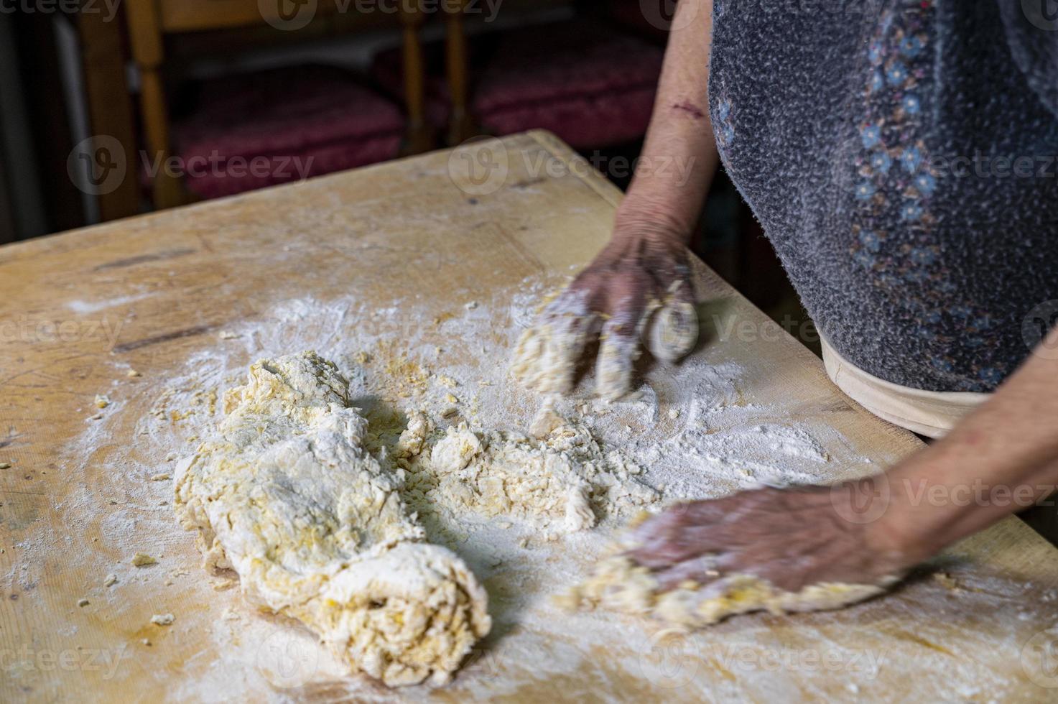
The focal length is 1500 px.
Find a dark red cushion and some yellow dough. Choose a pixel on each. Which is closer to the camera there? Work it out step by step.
Dark red cushion: pixel (547, 82), depth ≈ 201.7 cm
Yellow dough: pixel (325, 526), depth ≈ 87.6 cm
Depths: 87.6 < 201.7
Closer: yellow dough
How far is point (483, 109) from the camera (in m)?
2.01
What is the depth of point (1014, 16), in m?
0.81
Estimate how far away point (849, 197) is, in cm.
90.6
